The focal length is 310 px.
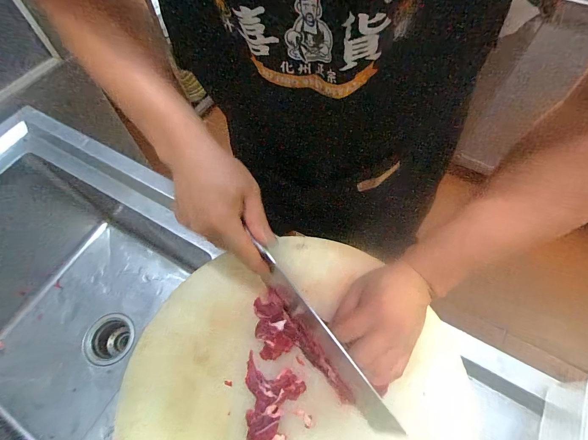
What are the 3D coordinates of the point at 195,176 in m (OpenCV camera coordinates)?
(-0.099, -0.044, 0.316)

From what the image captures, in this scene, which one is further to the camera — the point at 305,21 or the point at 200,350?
the point at 200,350

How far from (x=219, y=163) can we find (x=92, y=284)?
62.4cm

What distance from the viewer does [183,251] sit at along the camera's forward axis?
2.542ft

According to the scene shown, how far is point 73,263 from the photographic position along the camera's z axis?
76.5cm

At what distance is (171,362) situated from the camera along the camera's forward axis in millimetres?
373

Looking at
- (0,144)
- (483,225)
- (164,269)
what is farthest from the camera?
(164,269)

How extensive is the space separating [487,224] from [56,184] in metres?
0.777

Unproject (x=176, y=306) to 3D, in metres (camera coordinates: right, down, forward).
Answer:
(-0.150, 0.111, 0.400)

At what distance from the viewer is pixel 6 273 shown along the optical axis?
2.152 feet

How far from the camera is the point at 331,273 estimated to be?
418mm

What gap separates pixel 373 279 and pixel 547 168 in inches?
7.52

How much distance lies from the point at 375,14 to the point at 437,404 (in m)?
0.375

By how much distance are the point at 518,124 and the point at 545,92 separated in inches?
1.27

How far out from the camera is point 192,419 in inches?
13.73

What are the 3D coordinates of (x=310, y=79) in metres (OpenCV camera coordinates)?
(0.015, -0.123, 0.275)

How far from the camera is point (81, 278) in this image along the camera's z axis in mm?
755

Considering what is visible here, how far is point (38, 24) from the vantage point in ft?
2.006

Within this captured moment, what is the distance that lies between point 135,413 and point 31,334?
0.538 meters

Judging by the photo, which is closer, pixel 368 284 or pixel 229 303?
pixel 368 284

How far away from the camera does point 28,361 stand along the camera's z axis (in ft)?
2.181

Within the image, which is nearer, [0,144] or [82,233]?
[0,144]

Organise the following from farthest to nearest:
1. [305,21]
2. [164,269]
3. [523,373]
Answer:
[164,269], [523,373], [305,21]
